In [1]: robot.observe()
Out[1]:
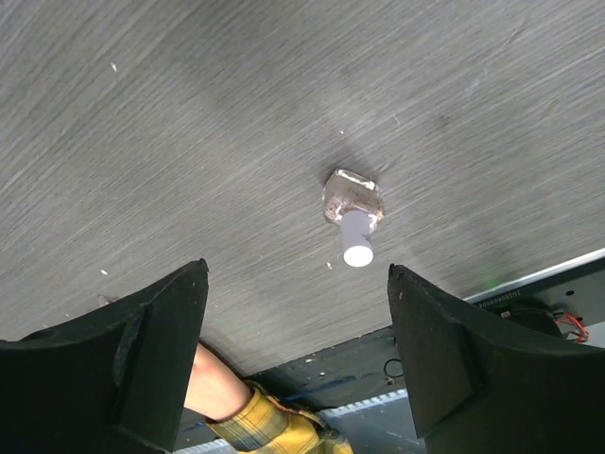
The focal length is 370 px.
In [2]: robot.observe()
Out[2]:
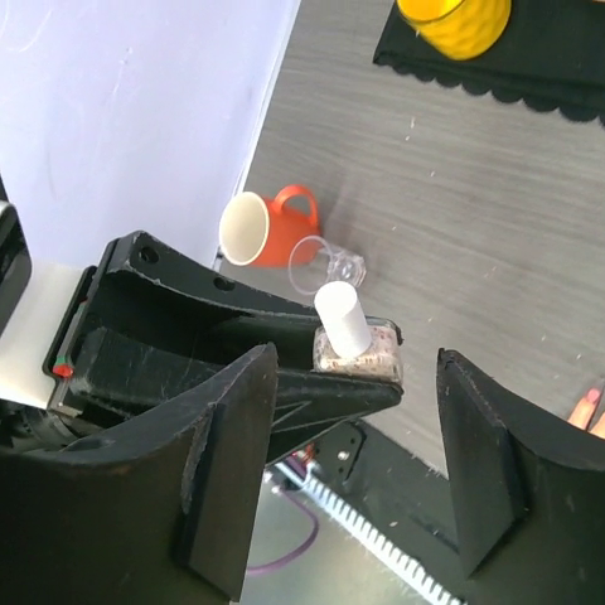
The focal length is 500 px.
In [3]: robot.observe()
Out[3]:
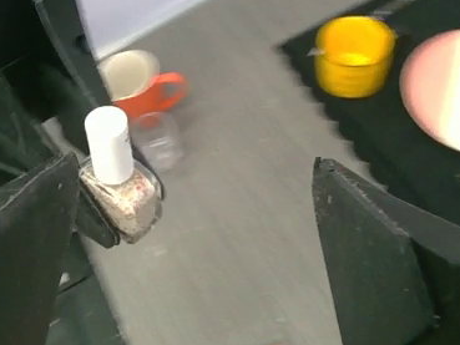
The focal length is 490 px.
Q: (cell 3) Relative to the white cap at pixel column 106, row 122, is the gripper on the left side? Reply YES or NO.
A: NO
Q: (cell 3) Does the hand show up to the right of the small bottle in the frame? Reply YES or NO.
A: YES
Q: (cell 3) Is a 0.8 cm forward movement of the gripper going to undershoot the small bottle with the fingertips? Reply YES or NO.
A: YES
